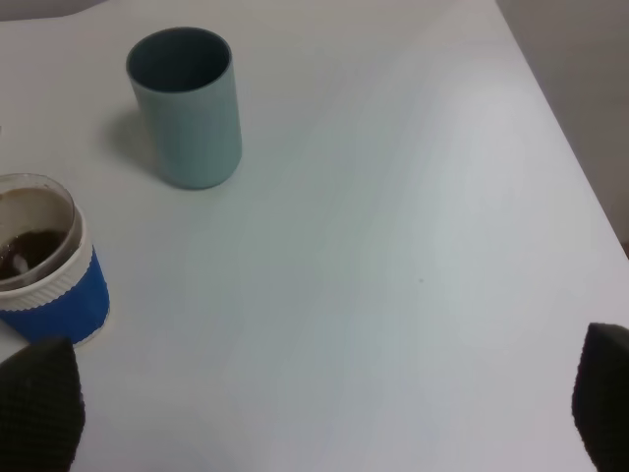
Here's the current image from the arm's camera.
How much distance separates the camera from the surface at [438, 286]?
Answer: Approximately 0.398 m.
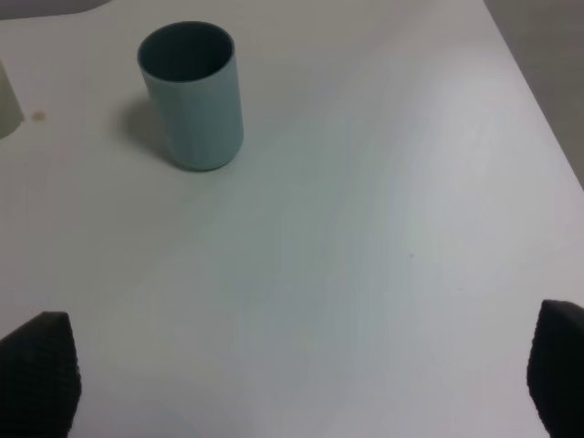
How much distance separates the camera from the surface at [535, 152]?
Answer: Approximately 0.459 m.
